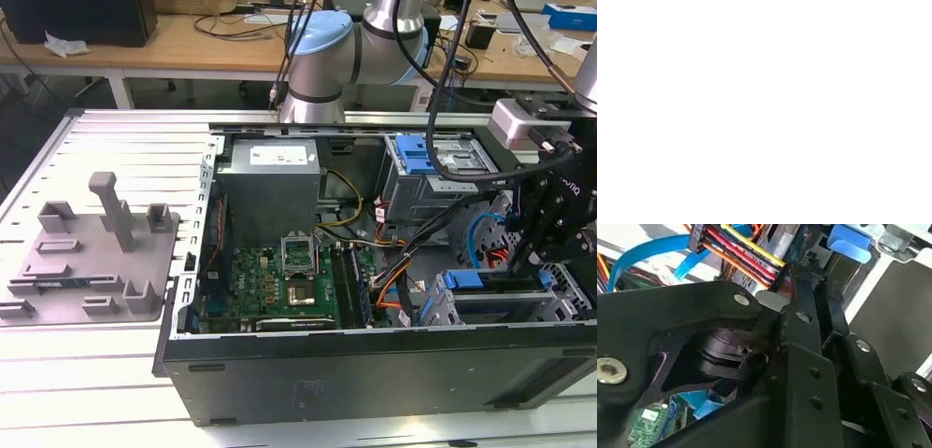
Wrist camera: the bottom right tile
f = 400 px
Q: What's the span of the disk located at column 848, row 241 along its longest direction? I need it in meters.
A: 0.017 m
